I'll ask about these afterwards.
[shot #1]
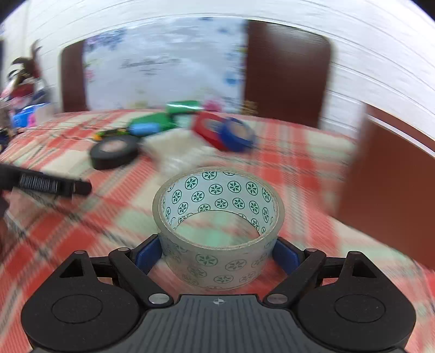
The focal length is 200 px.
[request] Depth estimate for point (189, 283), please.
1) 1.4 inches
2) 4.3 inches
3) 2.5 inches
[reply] 2) 4.3 inches
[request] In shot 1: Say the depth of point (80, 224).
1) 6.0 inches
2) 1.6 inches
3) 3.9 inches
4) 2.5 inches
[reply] 1) 6.0 inches
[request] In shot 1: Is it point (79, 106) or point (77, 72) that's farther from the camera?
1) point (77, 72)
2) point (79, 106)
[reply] 2) point (79, 106)
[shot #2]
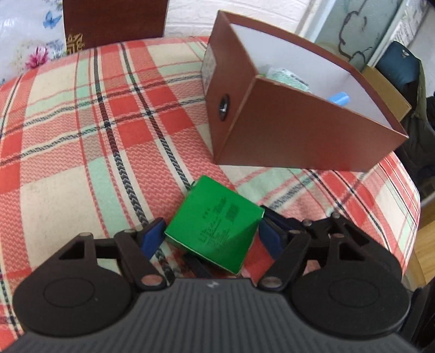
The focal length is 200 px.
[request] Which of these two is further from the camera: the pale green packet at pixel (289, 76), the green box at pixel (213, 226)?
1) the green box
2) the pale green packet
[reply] 2) the pale green packet
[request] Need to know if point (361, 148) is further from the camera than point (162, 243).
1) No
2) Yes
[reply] 2) Yes
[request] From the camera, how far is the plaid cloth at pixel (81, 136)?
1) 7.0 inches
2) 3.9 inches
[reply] 1) 7.0 inches
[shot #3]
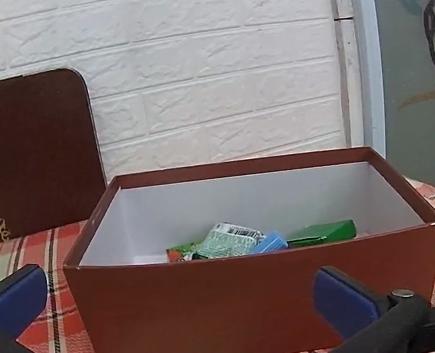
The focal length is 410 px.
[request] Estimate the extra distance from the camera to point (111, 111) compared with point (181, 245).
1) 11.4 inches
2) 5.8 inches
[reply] 2) 5.8 inches
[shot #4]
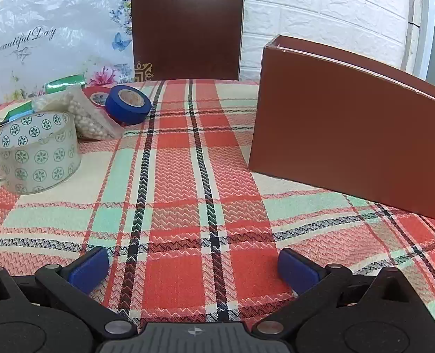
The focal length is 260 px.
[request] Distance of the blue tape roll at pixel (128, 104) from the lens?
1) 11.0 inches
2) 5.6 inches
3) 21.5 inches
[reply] 1) 11.0 inches
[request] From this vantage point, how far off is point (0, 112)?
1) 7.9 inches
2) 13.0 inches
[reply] 2) 13.0 inches
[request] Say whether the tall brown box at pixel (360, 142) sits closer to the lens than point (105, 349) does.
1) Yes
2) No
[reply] 2) No
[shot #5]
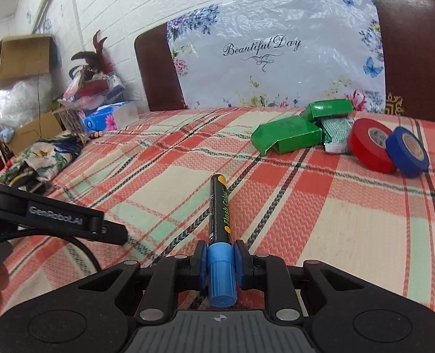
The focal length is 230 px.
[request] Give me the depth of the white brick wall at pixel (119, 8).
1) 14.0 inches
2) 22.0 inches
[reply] 2) 22.0 inches
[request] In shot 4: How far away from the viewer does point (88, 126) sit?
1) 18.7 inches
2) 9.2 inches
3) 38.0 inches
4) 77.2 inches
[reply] 2) 9.2 inches
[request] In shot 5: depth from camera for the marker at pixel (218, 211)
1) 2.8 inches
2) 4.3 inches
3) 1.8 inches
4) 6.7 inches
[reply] 4) 6.7 inches
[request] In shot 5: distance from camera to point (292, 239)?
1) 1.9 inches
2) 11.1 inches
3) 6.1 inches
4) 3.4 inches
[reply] 3) 6.1 inches
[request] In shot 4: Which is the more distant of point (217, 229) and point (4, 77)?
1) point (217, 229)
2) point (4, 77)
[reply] 2) point (4, 77)
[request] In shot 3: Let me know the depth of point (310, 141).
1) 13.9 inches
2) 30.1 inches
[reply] 2) 30.1 inches
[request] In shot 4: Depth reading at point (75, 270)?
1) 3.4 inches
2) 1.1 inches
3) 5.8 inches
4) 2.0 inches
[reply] 1) 3.4 inches
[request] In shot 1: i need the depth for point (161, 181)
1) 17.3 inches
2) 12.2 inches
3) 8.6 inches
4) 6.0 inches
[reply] 3) 8.6 inches
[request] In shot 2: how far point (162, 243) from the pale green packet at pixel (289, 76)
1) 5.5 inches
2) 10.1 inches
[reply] 2) 10.1 inches
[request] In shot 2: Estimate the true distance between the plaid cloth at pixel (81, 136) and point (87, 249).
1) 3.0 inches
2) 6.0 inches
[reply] 2) 6.0 inches
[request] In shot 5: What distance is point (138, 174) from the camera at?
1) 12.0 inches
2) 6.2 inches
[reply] 1) 12.0 inches
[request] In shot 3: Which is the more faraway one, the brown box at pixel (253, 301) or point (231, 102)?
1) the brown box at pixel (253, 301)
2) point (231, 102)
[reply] 2) point (231, 102)
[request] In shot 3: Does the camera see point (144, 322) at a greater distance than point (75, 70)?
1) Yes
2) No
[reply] 2) No
